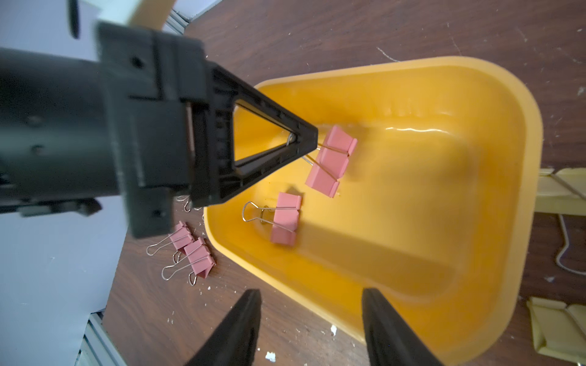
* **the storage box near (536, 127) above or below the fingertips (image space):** above
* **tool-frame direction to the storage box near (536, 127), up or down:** up
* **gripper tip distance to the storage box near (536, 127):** 5.4 inches
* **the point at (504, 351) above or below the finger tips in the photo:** below
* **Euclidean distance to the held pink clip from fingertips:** 4.4 inches
